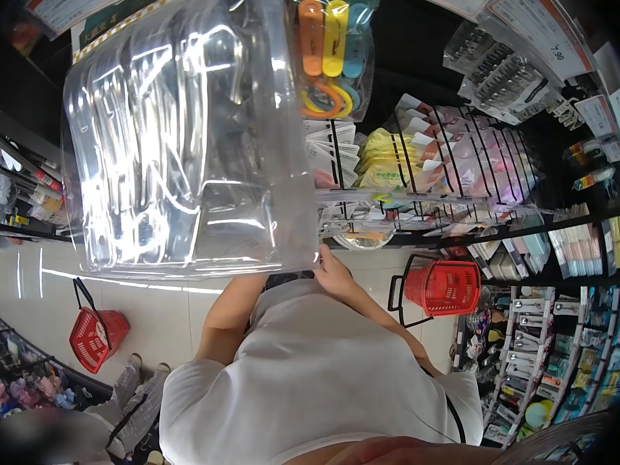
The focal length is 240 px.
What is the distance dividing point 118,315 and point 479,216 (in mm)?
2093

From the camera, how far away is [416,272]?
1377 mm

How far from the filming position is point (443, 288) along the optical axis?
63.61 inches

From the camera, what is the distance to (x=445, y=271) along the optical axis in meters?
1.593

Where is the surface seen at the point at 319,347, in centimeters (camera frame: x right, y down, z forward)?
(1.2, 13.1, 24.9)

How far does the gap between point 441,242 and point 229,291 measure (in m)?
1.482

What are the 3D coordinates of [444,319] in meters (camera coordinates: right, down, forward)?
(1.105, 0.703, 1.626)

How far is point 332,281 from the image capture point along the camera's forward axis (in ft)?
1.479

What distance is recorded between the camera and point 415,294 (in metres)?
1.387

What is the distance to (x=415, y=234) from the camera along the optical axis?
1.397 meters

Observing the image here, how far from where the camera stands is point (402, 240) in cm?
142.7

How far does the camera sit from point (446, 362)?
65.00 inches

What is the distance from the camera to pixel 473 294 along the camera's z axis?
1353 mm

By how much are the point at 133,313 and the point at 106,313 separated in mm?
296

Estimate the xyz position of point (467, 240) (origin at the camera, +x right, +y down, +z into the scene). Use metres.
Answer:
(1.041, 0.052, 1.329)
